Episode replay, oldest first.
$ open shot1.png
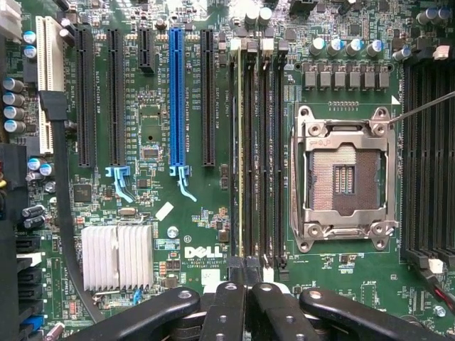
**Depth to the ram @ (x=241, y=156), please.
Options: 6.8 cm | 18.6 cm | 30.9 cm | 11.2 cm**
18.6 cm

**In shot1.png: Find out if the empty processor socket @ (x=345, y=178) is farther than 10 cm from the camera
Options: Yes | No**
Yes

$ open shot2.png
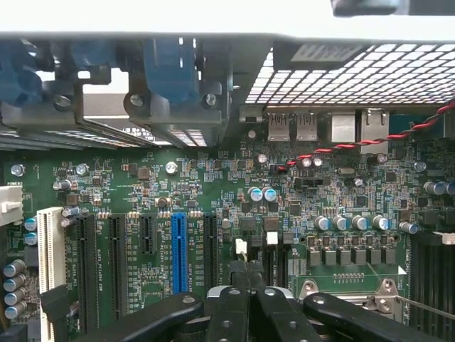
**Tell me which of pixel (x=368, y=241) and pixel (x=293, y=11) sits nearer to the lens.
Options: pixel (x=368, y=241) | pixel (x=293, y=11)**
pixel (x=293, y=11)

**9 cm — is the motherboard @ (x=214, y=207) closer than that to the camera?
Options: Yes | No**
No

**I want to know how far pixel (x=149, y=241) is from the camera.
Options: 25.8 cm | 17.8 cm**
17.8 cm

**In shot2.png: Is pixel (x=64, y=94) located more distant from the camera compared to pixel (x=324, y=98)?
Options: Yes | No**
No

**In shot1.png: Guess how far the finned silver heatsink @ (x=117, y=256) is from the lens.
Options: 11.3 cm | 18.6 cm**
18.6 cm

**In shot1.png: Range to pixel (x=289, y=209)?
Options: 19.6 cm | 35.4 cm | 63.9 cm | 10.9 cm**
19.6 cm

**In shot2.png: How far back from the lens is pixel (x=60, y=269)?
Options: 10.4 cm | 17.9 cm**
17.9 cm

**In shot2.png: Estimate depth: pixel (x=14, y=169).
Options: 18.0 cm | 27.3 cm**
18.0 cm

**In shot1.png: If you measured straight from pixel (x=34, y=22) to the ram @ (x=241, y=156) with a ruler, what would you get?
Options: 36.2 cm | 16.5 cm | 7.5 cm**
16.5 cm

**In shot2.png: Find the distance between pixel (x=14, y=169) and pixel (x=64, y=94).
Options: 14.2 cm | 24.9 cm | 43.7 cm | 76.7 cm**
14.2 cm

